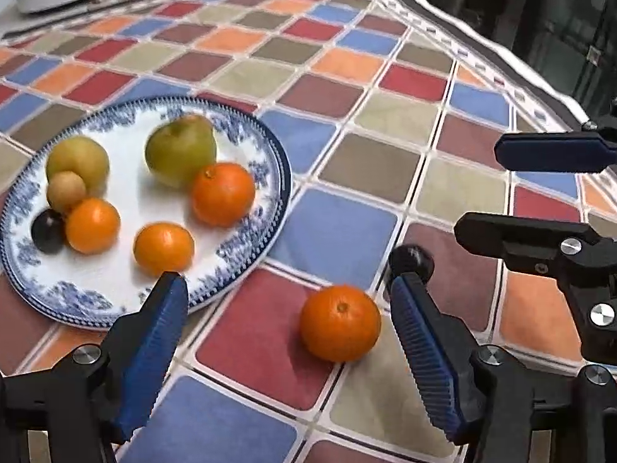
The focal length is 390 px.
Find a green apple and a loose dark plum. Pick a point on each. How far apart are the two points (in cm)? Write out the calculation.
Green apple: pixel (180, 151), depth ≈ 23.9 cm
Loose dark plum: pixel (412, 260), depth ≈ 20.5 cm
Offset across the image ≈ 15.1 cm
Depth offset = 23.9 - 20.5 = 3.4 cm
Total distance = √(offset across the image² + depth offset²) = √(15.1² + 3.4²) = 15.5 cm
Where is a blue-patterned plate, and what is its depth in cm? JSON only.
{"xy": [217, 265], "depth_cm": 21.2}
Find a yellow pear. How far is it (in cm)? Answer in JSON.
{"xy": [77, 162], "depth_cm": 23.2}
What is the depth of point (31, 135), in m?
0.320
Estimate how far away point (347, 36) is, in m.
0.471
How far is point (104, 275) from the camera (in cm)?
21.1
